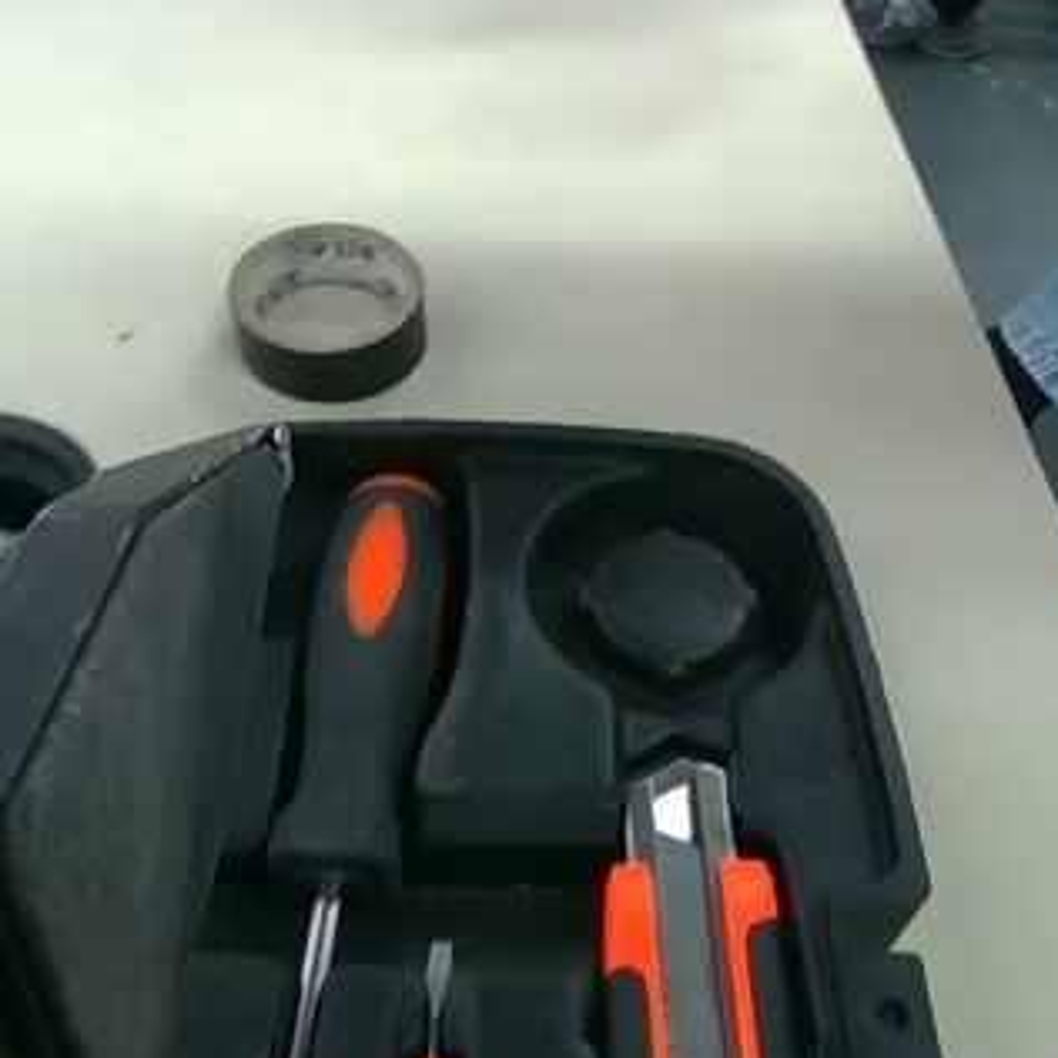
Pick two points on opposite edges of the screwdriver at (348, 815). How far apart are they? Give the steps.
Physical span ~ 1.9 cm
Opposite edges: (285, 805), (397, 824)
Span in the image = sqrt((397 - 285)**2 + (824 - 805)**2) = 114 px
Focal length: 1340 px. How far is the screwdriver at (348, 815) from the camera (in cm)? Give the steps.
Distance from the camera = focal length * physical span / span in the image = 1340 * 1.9 / 114 = 22.3 cm
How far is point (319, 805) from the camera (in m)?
0.22
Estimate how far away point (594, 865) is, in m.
0.23
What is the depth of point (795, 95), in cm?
44.8
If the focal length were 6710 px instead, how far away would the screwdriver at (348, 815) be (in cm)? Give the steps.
Distance from the camera = focal length * physical span / span in the image = 6710 * 1.9 / 114 = 111.8 cm
